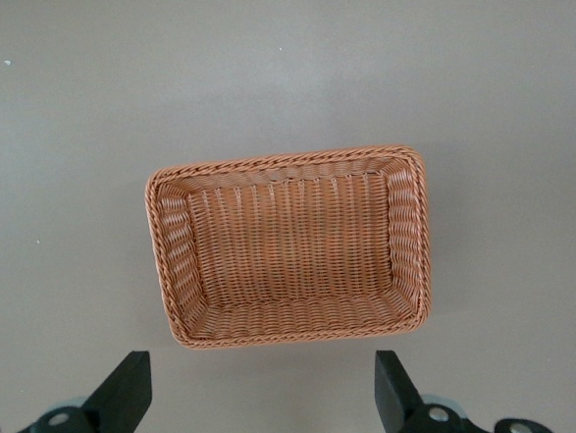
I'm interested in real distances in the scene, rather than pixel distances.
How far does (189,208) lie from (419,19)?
0.39m

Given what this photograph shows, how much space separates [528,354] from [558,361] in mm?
47

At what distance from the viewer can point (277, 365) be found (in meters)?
0.57

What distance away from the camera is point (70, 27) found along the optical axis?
19.11 inches

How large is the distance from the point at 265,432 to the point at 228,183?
0.40 meters

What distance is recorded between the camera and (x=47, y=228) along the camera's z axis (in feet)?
1.76

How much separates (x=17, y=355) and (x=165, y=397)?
0.23 metres

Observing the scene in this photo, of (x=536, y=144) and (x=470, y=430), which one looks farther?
(x=536, y=144)

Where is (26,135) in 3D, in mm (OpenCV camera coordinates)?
(-357, -111, 512)

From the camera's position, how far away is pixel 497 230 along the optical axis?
52.7 cm

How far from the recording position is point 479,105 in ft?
1.63

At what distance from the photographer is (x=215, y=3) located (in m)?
0.48

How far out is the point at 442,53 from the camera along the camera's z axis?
1.589 ft

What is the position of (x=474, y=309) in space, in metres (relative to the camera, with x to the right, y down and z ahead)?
(0.270, 0.135, 0.549)

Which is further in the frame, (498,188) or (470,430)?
(498,188)

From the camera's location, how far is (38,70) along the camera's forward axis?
496 mm

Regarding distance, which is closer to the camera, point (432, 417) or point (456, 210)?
point (432, 417)

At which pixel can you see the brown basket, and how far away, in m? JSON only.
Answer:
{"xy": [286, 162], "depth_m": 0.457}
